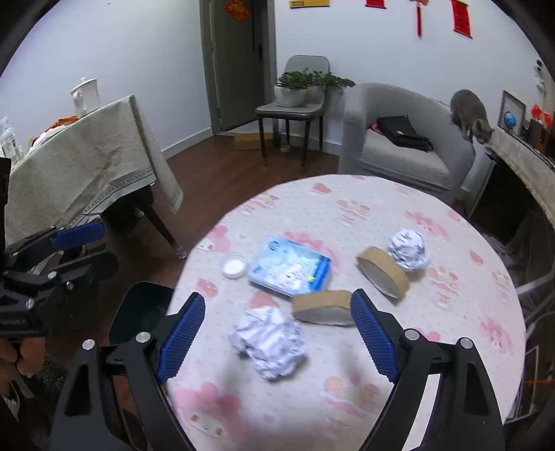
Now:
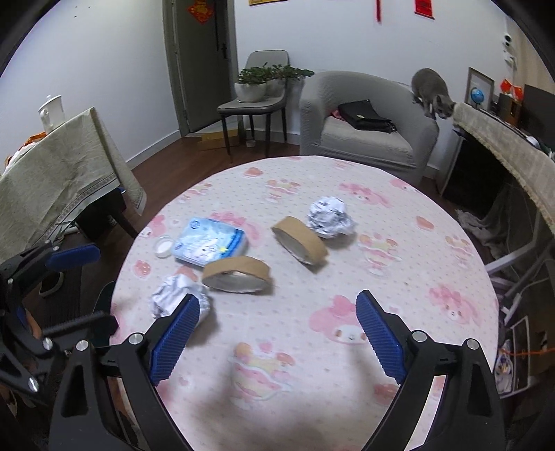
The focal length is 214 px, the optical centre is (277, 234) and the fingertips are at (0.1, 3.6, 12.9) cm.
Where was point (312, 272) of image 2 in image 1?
[393, 304]
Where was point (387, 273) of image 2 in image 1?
[450, 307]
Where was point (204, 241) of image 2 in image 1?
[286, 265]
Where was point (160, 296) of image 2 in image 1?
[248, 332]
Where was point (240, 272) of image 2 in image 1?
[340, 307]
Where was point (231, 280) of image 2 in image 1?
[323, 312]
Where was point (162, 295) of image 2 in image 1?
[252, 331]
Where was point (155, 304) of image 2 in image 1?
[243, 340]
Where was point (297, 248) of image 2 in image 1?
[383, 281]
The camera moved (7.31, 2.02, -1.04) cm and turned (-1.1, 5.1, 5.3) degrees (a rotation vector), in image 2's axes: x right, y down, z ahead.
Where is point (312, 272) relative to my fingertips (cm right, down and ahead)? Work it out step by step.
Match in image 1: (393, 304)
Lens distortion: too large to triangulate
Depth ~ 20.9 cm
Right of the camera = (x - centre x) * depth / focal length = (312 - 277) * 20.9 / 214 = 3.4 cm
Down from the camera = (y - centre y) * depth / focal length = (272 - 234) * 20.9 / 214 = 3.7 cm
Offset = (right, down, depth) - fingertips = (3.4, 3.7, 20.9) - (0.1, 3.6, 12.9) = (3.3, 0.1, 8.0) cm
Would the fingertips close on that exact spot? no
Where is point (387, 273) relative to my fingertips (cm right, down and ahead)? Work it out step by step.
Match in image 1: (450, 307)
Lens distortion: too large to triangulate
Depth ~ 20.1 cm
Right of the camera ~ 11.6 cm
Down from the camera ~ 4.2 cm
Offset = (right, down, depth) - fingertips = (11.6, 4.2, 20.1) - (0.1, 3.6, 12.9) = (11.5, 0.6, 7.2) cm
Would the fingertips close on that exact spot? no
